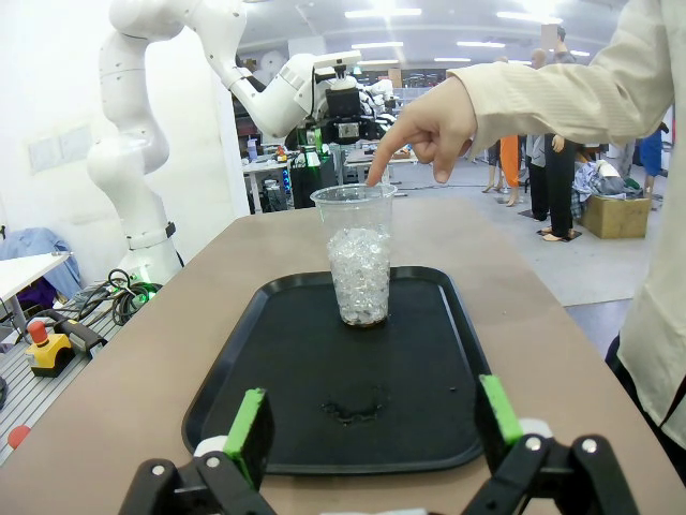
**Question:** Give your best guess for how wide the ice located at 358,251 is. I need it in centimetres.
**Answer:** 5.7 centimetres

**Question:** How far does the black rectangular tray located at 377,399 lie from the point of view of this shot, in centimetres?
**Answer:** 30.6 centimetres

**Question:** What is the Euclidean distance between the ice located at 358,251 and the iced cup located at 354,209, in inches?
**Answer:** 1.7 inches

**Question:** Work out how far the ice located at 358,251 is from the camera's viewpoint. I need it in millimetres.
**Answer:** 375 millimetres

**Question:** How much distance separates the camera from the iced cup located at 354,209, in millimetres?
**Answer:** 356 millimetres

